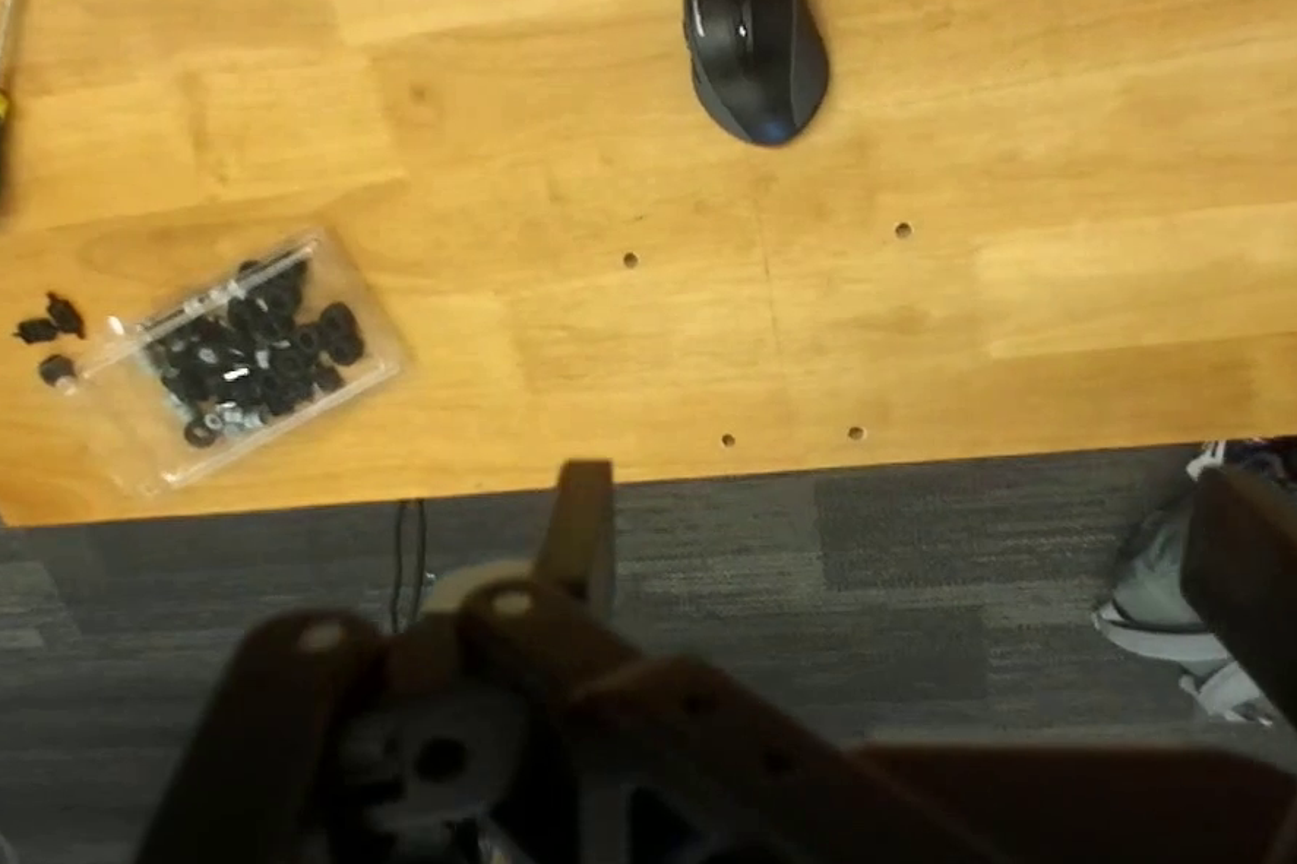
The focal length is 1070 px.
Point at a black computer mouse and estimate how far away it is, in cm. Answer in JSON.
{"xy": [756, 48], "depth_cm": 54.6}
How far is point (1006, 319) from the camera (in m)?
0.62
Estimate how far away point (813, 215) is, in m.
0.61
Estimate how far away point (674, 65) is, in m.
0.59
